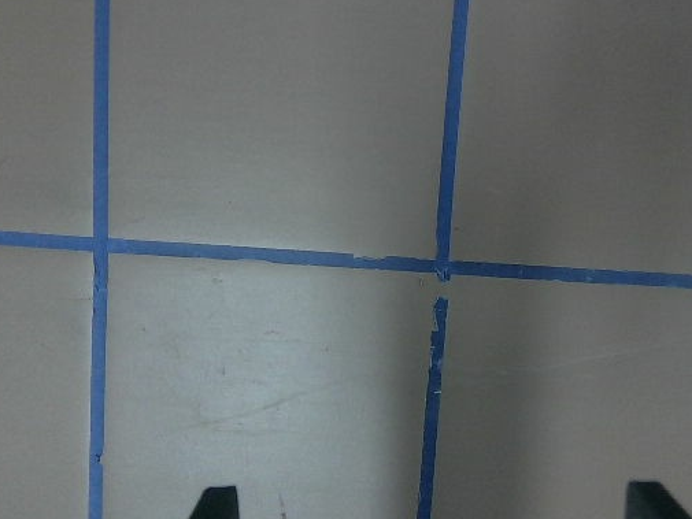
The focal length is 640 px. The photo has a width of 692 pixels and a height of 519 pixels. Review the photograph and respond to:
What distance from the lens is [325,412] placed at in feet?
1.506

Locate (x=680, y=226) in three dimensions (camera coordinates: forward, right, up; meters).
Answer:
(0.435, 0.234, 0.023)

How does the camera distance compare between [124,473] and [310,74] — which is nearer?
[310,74]

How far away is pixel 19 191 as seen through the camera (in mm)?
451

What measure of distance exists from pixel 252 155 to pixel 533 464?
0.985 feet

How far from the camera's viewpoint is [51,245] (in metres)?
0.454

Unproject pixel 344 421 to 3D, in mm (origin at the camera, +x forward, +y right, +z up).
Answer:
(459, -1, -117)

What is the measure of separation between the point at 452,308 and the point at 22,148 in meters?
0.317

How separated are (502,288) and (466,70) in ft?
0.500

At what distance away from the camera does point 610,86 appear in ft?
1.402

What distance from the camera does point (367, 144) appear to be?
17.25 inches

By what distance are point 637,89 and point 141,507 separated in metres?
0.462

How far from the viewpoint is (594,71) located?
427 mm

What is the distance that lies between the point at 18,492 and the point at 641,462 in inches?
18.00

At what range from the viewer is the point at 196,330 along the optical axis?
1.498 ft

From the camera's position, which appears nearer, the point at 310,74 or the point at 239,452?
the point at 310,74

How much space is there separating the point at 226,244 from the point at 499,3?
0.248m

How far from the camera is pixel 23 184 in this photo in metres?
0.451

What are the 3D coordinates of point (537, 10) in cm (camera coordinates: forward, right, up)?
(42.4, 12.9, 16.8)

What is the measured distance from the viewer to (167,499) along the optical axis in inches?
18.52
